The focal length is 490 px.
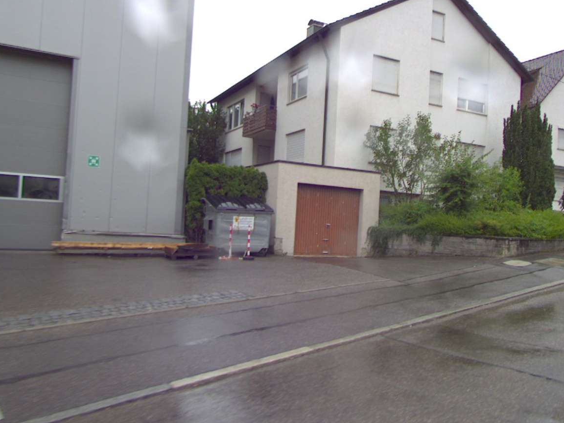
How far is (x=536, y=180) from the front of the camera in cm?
1988

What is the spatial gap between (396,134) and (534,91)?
17.6 metres

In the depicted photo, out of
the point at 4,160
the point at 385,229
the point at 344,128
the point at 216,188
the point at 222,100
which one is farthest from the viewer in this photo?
the point at 222,100

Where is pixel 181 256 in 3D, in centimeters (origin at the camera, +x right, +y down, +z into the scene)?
(-259, 112, 1254)

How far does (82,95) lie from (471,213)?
11.3 meters

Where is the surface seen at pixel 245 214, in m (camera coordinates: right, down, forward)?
(-1.00, 0.08, 13.25)

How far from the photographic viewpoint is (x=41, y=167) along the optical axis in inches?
502

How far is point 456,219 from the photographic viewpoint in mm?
13970

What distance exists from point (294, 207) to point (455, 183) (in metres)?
4.83

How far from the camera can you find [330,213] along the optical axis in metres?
15.5

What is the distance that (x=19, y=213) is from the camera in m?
12.5

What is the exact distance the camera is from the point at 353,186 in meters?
15.6

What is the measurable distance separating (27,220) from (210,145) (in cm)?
1710

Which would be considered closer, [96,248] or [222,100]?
[96,248]

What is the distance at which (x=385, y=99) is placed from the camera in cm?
1922

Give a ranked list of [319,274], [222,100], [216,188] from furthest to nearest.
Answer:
1. [222,100]
2. [216,188]
3. [319,274]

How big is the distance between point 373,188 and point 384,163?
171 centimetres

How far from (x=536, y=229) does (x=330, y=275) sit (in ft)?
26.1

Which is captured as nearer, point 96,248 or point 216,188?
point 96,248

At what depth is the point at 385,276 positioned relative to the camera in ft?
31.4

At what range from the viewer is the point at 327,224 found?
50.5 feet

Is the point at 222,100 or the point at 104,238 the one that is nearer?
the point at 104,238

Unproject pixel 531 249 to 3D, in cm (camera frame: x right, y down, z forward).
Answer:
(691, 101, 1364)
